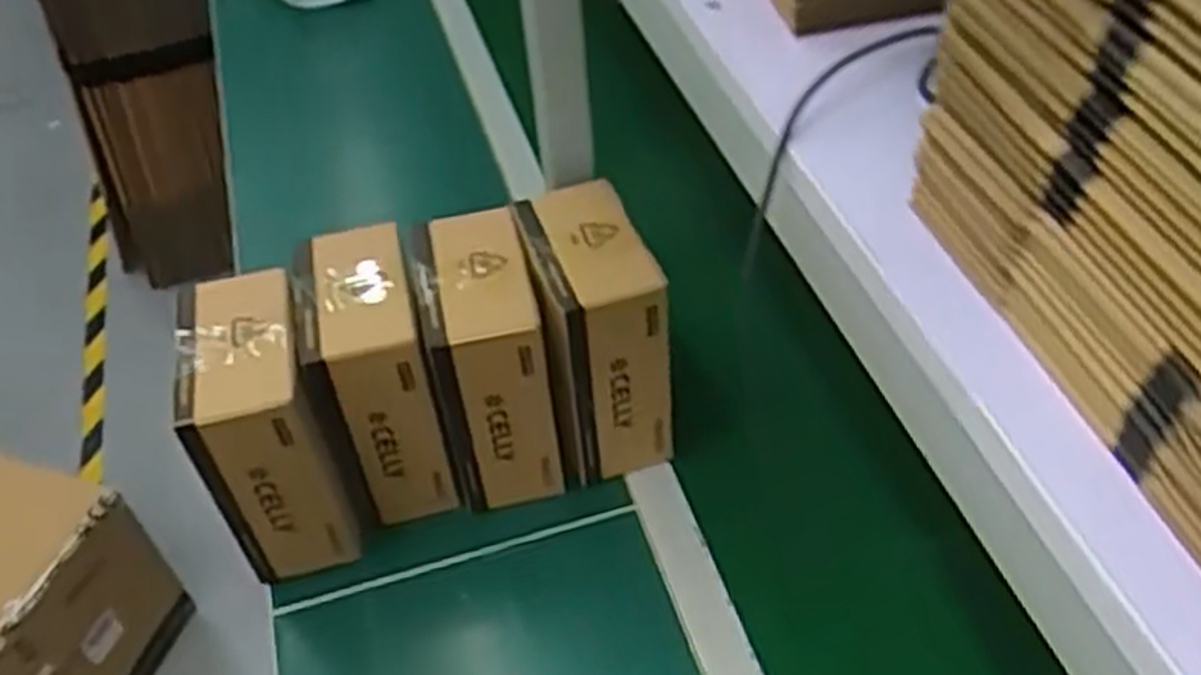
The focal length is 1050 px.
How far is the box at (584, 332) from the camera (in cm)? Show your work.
Edges: (577, 184), (636, 471)
True span ~ 24.0 cm
Span in the image = sqrt((636 - 577)**2 + (471 - 184)**2) = 293 px
Distance from the camera = focal length * true span / span in the image = 1050 * 24.0 / 293 = 86.0 cm
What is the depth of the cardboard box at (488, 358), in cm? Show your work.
Edges: (463, 213), (517, 504)
True span ~ 23.7 cm
Span in the image = sqrt((517 - 463)**2 + (504 - 213)**2) = 296 px
Distance from the camera = focal length * true span / span in the image = 1050 * 23.7 / 296 = 84.1 cm
